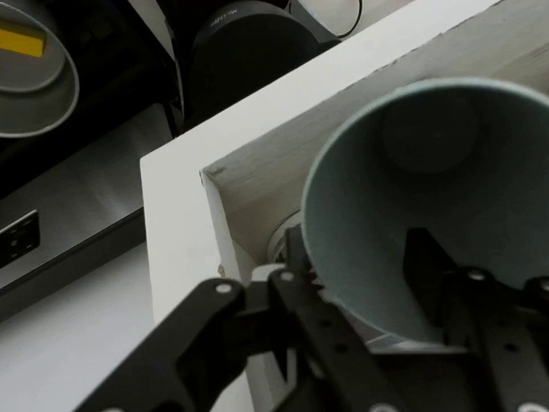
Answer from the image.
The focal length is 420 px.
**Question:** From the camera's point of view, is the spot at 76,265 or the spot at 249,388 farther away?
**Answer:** the spot at 76,265

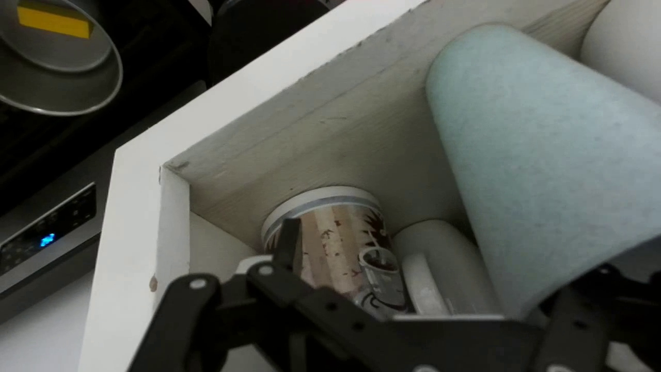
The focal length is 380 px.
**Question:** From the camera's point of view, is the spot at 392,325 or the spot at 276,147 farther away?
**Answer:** the spot at 276,147

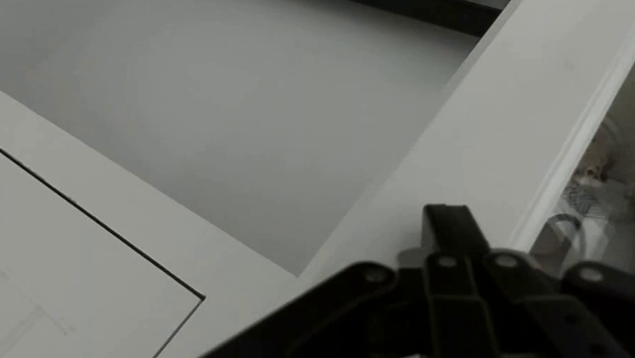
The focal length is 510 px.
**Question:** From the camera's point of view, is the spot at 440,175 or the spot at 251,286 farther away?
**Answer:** the spot at 251,286

